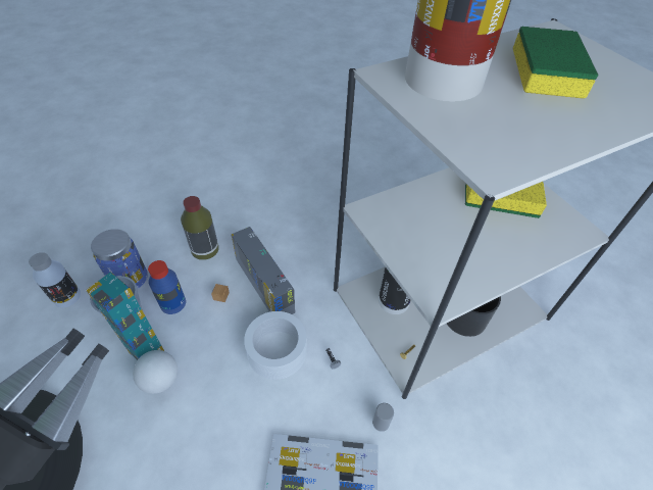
### Can you measure the jar at [118, 255] to the box at [123, 315] in cm? Format: JSON
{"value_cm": 16.6}

### Which of the sponge at [553, 62] and the cylinder at [383, 417] is at the front, depth-wise? Format: JSON
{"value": "sponge"}

### depth of the jar at [118, 255] relative to the box at [123, 315], how much more
Report lengths in cm. Format: JSON
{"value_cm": 12.7}

### Say which is nearer to the lens: point [488, 328] or point [341, 87]. Format: JSON
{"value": "point [488, 328]"}

### Which of point [403, 140] or point [29, 415] is the shorter distance from the camera? Format: JSON
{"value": "point [29, 415]"}

### Find the distance between point [280, 442] and the camera. Report lengths in cm. Format: JSON
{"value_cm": 66.0}

### Can you tell how far point [445, 345] is from the camera in cm? Format: JSON
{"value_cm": 77.5}

